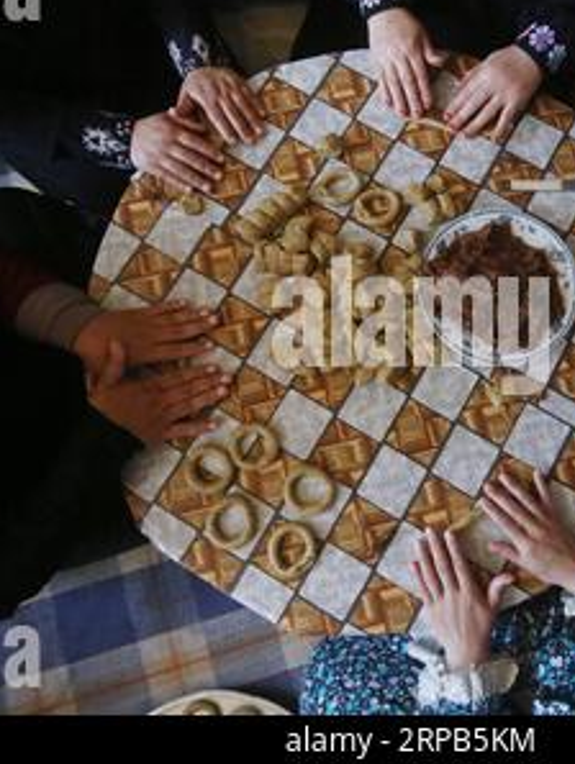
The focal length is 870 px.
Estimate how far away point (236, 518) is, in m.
1.115
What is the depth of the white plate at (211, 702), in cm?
138.0
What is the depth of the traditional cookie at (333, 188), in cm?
126.0
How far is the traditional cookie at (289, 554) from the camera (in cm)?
110.0
